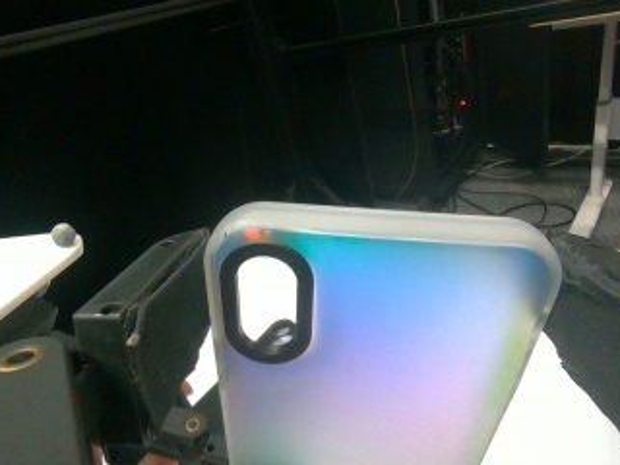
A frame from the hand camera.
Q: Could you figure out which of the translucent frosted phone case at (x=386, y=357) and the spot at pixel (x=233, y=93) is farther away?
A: The spot at pixel (x=233, y=93).
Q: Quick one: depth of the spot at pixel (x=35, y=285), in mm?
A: 126 mm.
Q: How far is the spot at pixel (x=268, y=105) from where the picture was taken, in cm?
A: 157.9 cm.
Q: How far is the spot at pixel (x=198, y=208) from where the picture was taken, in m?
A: 1.440 m.
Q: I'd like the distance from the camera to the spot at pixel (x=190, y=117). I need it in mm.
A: 1364 mm.
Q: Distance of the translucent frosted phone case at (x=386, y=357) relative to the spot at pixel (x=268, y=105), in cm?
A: 158.7 cm.
